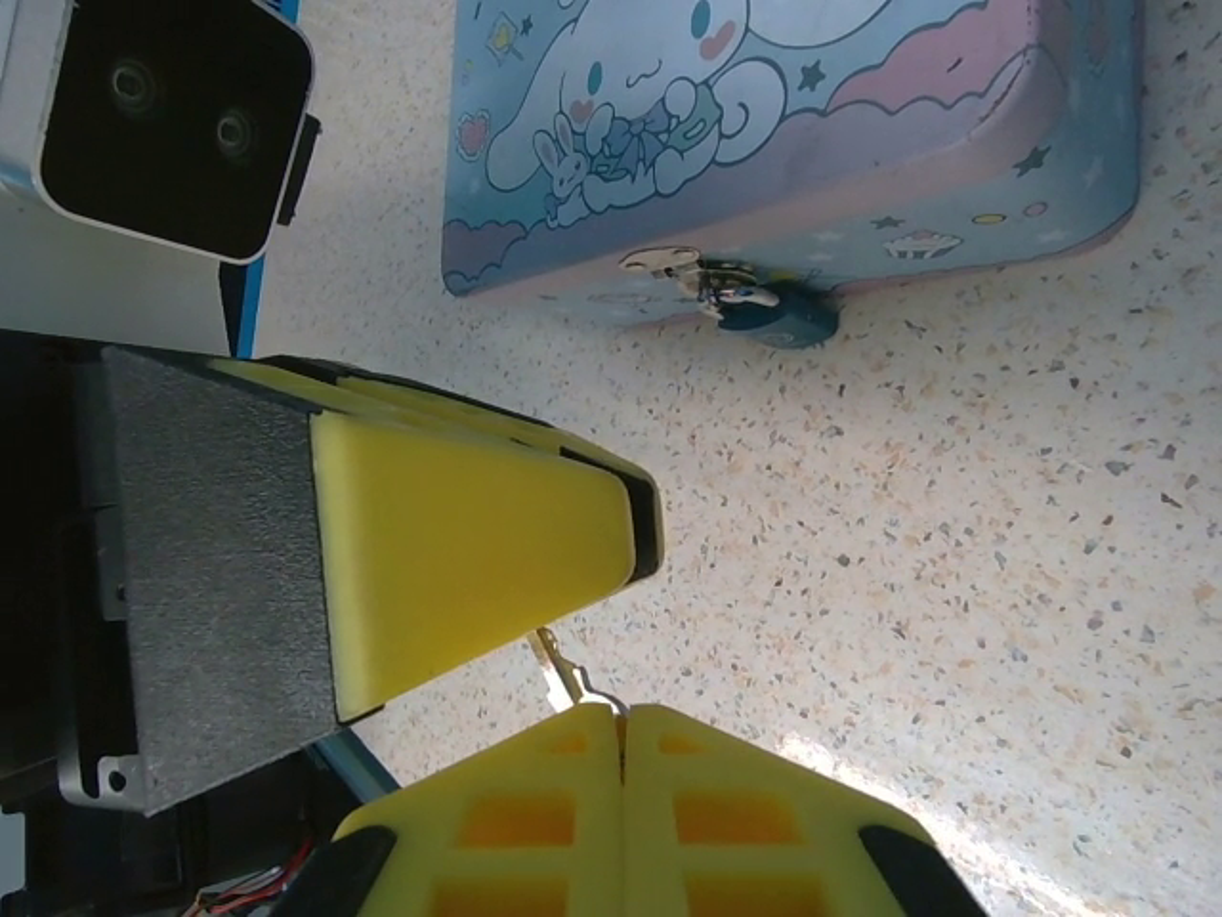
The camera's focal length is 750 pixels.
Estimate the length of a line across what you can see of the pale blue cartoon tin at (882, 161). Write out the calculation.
Actual size ≈ 18.3 cm
Opposite edges: (447, 161), (1138, 161)
Apparent size = 1138 − 447 = 691 px
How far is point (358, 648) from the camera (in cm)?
8.3
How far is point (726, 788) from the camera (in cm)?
7.1
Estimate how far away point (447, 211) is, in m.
0.24
